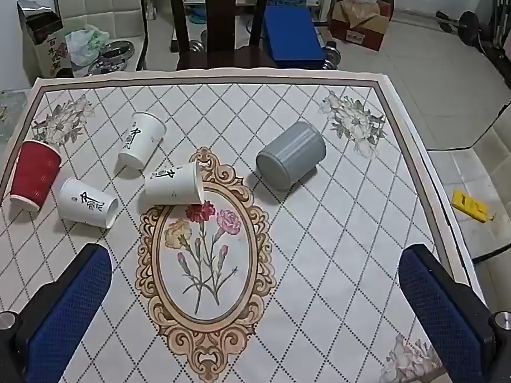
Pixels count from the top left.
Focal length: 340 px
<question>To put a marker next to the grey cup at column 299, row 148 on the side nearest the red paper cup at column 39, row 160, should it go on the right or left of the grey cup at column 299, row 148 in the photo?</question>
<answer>left</answer>
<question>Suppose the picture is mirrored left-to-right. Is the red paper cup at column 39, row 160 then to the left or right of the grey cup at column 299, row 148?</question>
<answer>right</answer>
